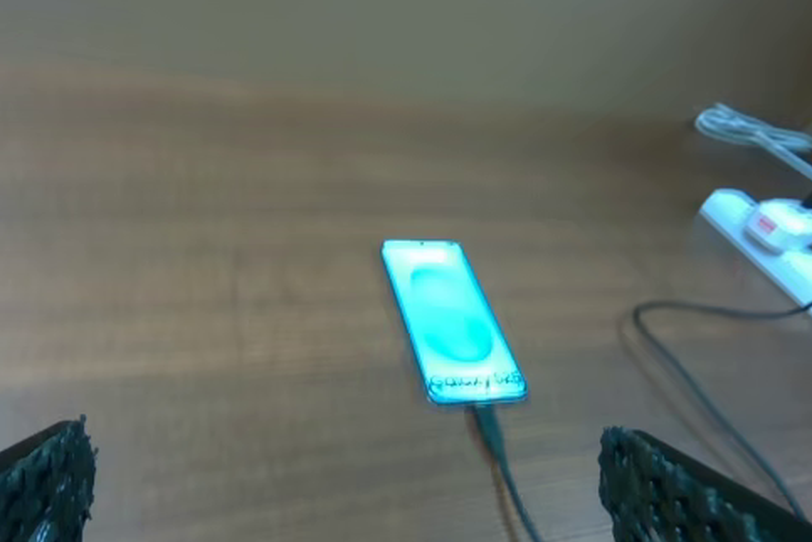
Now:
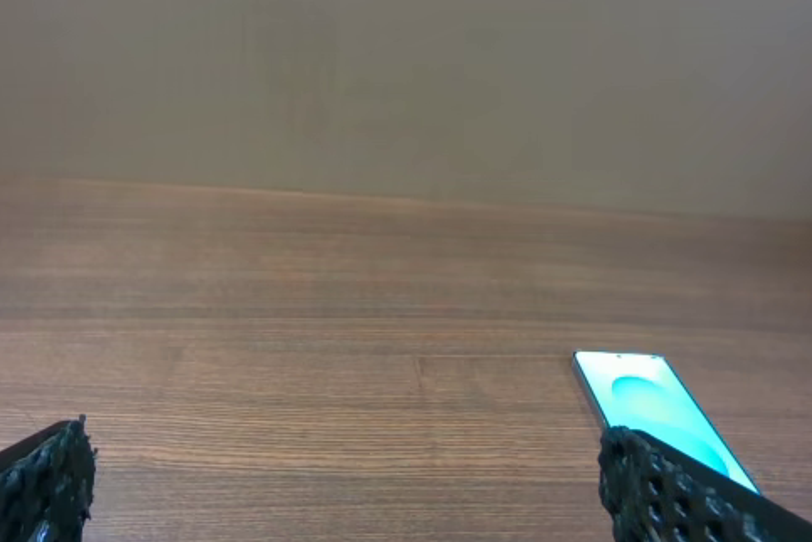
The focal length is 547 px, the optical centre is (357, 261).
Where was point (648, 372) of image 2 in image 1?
[444, 259]
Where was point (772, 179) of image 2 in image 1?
[576, 76]
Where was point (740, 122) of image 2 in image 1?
[554, 19]
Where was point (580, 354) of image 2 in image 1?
[388, 243]
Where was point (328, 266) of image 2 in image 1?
[143, 158]
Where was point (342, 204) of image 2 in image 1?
[161, 84]
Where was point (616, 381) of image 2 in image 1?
[415, 268]
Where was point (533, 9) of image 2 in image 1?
out of view
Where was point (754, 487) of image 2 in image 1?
[507, 357]
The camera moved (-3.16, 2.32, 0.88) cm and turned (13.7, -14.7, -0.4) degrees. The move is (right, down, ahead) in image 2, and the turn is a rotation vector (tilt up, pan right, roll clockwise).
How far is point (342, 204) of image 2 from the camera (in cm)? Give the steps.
In image 1: (161, 84)
Lens distortion: small
With the camera's turn undone = (161, 84) rotated by (-13.7, 14.7, 0.4) degrees = (315, 226)
Shift in x = 315 - 342 = -27 px
Pixels from centre = 315 - 357 = -42 px
Depth = (focal length · move right - pixels from centre · move ahead) / shift = (547 · (-3.16) - (-42) · 0.88) / (-27) = (-1728.52 - (-36.96)) / (-27) = -1691.56 / (-27) = 62.7 cm
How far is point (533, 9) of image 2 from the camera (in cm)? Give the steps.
In image 1: out of view, so can't triangulate
Estimated depth ≈ 54.5 cm
